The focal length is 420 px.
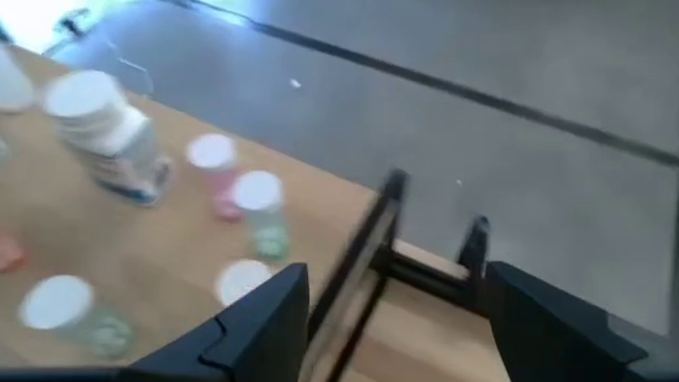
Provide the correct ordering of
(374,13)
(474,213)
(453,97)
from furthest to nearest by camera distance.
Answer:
(374,13), (453,97), (474,213)

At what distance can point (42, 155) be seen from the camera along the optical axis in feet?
1.085

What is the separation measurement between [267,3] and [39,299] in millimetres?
2281

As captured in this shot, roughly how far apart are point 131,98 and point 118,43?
1964 millimetres

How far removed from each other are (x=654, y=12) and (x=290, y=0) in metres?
1.974

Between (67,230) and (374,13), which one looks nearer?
(67,230)

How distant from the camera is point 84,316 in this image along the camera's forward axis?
19.9cm

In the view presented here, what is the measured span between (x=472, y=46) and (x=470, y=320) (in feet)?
6.218

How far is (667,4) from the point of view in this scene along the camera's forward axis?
226.8 centimetres

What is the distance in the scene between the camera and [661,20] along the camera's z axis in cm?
218.6

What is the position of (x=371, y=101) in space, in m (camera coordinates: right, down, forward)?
(0.139, -0.378, 1.791)

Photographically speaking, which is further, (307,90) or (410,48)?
(410,48)

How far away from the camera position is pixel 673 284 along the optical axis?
1291mm

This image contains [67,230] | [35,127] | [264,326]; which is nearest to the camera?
[264,326]

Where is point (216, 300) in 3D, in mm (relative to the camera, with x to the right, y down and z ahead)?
(-76, 68, 263)

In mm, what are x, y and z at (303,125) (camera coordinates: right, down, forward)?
(-139, -259, 1707)

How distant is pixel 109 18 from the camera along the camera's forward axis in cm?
214.9

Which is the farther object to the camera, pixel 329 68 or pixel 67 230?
pixel 329 68

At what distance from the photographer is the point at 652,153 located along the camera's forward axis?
64.15 inches

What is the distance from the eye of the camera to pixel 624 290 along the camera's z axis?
4.194 ft

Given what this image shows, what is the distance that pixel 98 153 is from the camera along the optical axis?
0.256 metres

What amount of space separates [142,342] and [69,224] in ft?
0.348

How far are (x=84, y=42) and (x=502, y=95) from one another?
192.5 centimetres
